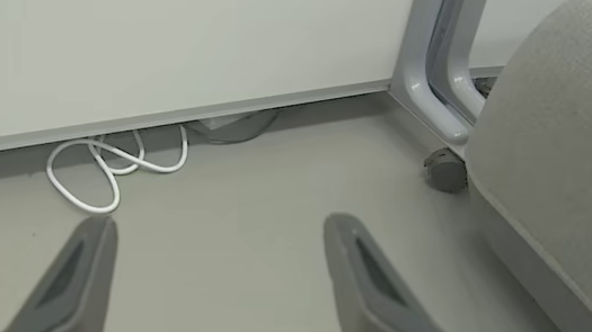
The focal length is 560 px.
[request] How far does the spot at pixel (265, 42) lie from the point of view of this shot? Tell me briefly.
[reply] Somewhere near 73.4 cm.
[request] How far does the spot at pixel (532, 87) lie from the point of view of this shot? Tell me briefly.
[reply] Somewhere near 54.8 cm.
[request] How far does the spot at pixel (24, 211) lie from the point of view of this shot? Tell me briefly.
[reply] Somewhere near 66.7 cm.
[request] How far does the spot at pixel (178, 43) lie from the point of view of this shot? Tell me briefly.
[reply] Somewhere near 68.0 cm.
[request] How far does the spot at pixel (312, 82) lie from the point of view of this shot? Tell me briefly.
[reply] Somewhere near 81.0 cm.
